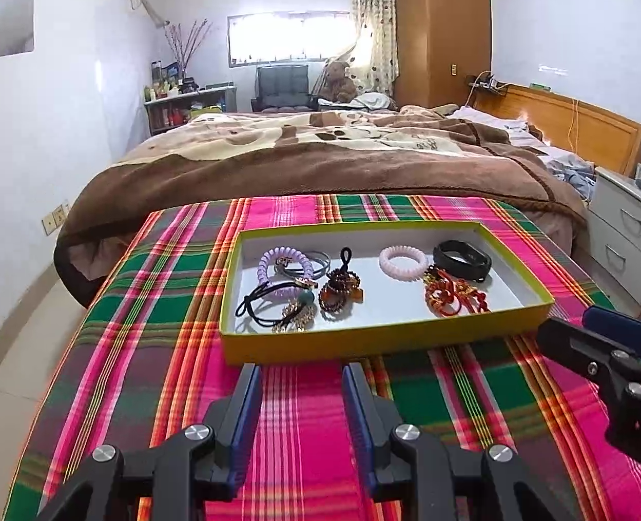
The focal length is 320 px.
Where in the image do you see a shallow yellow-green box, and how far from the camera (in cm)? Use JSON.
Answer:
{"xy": [375, 332], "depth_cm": 20.4}

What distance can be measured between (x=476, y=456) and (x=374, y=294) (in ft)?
0.702

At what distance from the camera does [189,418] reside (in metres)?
0.172

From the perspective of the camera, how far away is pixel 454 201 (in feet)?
1.582

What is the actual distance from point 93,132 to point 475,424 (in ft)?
7.252

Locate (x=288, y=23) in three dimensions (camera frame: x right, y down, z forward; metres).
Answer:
(-0.265, -2.249, 2.350)

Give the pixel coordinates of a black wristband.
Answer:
(463, 261)

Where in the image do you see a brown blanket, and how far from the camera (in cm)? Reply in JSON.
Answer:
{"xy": [334, 163], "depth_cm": 82.6}

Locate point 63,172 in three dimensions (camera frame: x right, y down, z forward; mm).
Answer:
(-1372, -525, 1239)

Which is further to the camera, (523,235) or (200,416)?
(523,235)

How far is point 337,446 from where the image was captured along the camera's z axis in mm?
162

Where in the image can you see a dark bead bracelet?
(340, 286)

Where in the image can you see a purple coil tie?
[286, 266]

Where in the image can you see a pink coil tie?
(404, 261)

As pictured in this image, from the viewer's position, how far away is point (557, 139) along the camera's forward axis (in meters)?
1.274

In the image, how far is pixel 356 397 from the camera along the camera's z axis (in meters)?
0.095

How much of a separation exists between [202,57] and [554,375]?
3.207 metres

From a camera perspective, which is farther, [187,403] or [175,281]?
[175,281]

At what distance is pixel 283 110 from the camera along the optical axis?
2.335 m

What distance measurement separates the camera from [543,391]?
0.183 meters

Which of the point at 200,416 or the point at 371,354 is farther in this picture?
the point at 371,354

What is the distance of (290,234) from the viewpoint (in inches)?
12.83

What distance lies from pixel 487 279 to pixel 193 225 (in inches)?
14.45
